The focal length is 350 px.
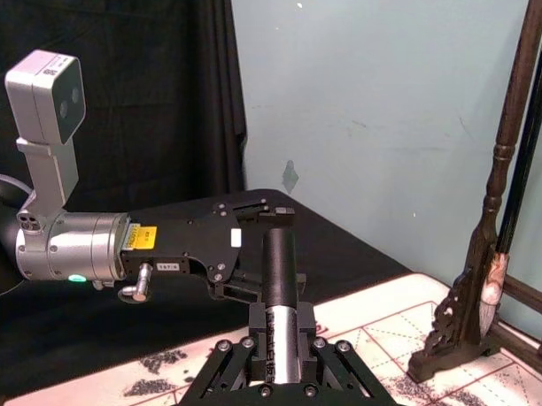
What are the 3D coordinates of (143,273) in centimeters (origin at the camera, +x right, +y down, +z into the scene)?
(-10.1, 5.6, 27.3)

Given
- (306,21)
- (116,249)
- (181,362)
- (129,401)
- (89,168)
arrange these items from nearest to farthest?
(116,249)
(129,401)
(181,362)
(306,21)
(89,168)

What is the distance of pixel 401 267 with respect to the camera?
49.2 centimetres

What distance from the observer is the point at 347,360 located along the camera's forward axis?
13.5 cm

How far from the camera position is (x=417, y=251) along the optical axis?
48.5 cm

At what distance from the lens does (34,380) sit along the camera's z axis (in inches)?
12.54

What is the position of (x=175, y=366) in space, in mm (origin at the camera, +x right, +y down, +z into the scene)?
(-92, 159, 335)

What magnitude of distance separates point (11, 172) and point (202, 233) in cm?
61.7

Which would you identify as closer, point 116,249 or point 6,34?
point 116,249

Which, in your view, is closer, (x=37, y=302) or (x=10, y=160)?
(x=37, y=302)

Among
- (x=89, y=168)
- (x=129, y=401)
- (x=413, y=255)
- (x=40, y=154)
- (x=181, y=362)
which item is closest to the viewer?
(x=40, y=154)

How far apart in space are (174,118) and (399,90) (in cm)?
57.8

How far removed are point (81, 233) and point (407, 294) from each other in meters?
0.368

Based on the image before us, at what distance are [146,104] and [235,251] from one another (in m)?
0.655

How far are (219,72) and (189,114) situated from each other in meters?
0.127

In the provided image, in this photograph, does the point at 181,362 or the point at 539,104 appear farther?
the point at 181,362

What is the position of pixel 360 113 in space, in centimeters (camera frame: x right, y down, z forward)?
(13.7, -13.8, 53.8)

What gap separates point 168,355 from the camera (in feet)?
1.142

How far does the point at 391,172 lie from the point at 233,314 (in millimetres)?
295

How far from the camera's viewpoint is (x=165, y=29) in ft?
2.639

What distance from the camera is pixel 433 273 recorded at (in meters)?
0.466

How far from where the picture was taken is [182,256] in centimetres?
27.7

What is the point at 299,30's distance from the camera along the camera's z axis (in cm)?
63.4
